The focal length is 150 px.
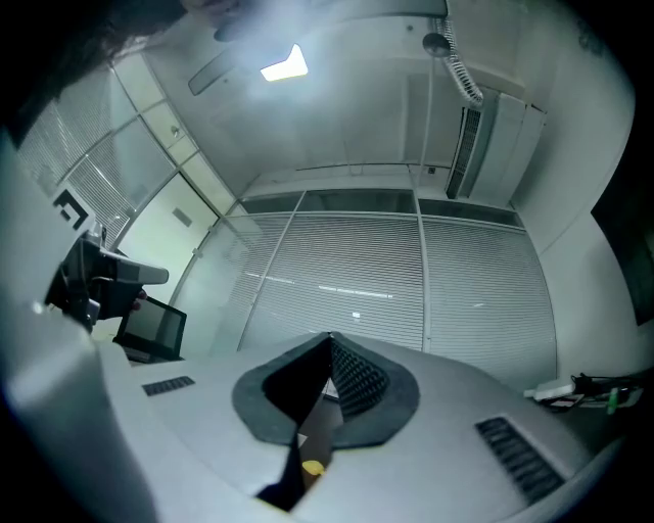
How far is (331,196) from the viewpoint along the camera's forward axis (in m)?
1.764

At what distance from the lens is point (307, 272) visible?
1.261 meters

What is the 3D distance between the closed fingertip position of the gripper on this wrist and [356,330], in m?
0.962

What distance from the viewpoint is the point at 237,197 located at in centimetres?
229.5

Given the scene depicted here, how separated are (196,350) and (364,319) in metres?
1.548

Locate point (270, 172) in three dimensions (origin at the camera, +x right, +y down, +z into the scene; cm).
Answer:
(-106.6, -155.2, 253.9)

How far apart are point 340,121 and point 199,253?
2572 millimetres

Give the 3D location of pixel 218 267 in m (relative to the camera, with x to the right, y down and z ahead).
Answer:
(-1.261, 0.125, 1.548)

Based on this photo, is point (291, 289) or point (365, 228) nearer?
point (291, 289)

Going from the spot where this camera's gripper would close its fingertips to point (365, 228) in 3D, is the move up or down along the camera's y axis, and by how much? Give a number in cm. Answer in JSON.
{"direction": "up", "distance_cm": 31.0}

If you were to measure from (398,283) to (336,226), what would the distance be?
2.519 feet

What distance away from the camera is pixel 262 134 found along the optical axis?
1884 millimetres

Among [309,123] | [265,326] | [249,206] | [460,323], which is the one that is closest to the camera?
[460,323]

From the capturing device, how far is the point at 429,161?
1.724 meters

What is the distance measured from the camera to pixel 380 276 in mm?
1110

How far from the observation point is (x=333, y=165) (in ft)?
7.107

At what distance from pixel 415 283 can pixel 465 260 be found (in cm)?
49.0

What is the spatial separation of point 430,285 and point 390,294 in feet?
0.999

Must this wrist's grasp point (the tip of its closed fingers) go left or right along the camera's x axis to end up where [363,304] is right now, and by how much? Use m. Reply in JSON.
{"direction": "right", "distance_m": 0.250}

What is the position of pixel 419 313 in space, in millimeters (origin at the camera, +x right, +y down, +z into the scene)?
(609, 380, 908)

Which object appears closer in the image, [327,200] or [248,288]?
[248,288]

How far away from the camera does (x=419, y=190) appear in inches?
59.38

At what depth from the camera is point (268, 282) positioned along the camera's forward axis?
128.8 centimetres

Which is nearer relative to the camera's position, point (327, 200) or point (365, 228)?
point (365, 228)

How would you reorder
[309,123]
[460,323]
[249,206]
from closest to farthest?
[460,323] → [309,123] → [249,206]

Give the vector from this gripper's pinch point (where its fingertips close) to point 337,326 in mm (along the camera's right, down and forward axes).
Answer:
(71, 420, 877)

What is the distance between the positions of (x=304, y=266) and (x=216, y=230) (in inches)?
65.28
